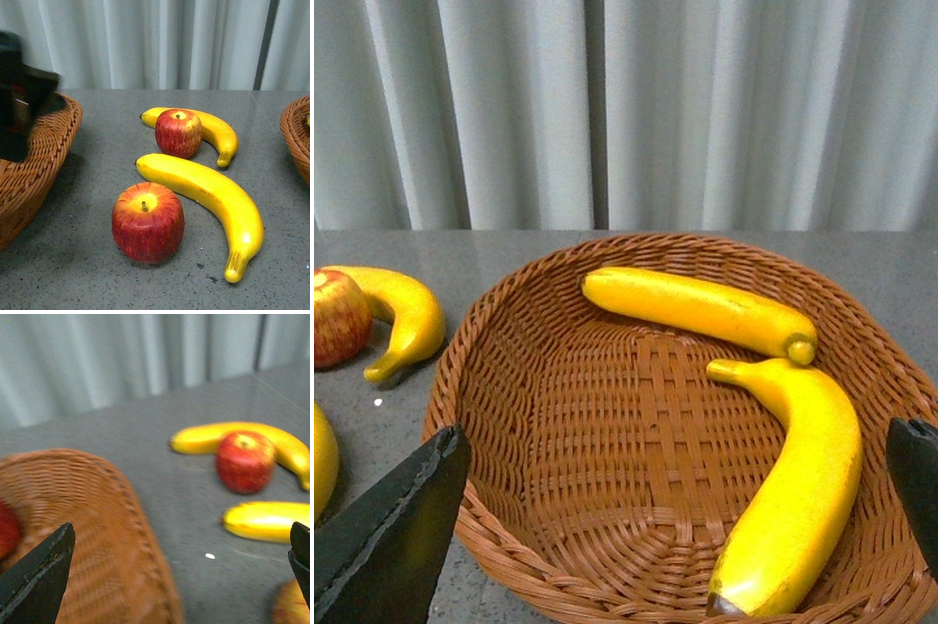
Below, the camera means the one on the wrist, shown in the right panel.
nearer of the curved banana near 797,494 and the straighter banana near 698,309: curved banana
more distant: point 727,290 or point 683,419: point 727,290
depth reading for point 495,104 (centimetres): 59.6
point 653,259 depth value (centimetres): 43.2
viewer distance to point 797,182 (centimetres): 64.3
